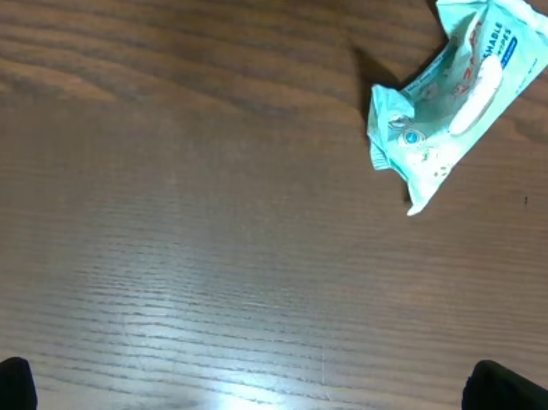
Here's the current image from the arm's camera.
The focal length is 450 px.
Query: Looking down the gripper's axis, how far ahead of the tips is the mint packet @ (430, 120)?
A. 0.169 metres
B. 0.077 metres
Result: A. 0.169 metres
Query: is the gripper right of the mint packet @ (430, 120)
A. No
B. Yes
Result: A. No
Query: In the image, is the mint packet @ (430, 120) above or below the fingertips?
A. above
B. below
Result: A. above
